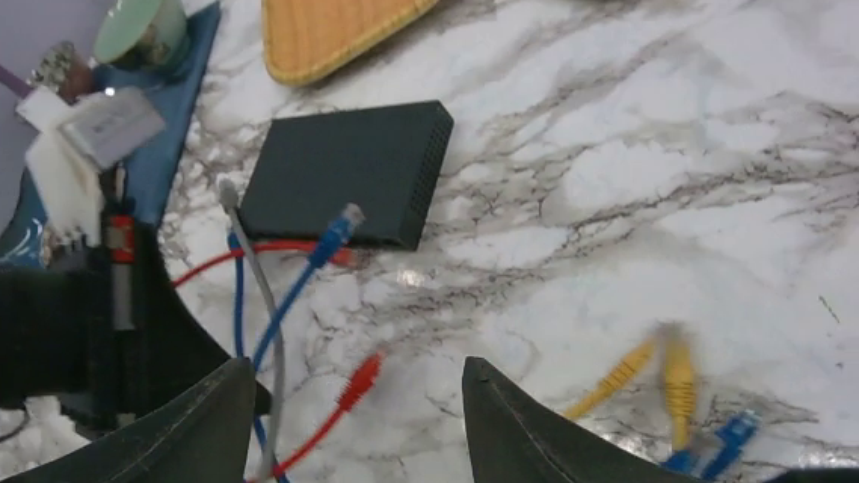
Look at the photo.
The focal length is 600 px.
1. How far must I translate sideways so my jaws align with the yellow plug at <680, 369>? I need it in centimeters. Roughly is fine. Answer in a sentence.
The lateral move that lines the hand up with the yellow plug at <680, 369> is 15 centimetres to the right.
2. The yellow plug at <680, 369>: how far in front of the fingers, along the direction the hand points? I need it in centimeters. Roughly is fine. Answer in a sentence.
In the gripper's forward direction, the gap from the tips to the yellow plug at <680, 369> measures 7 centimetres.
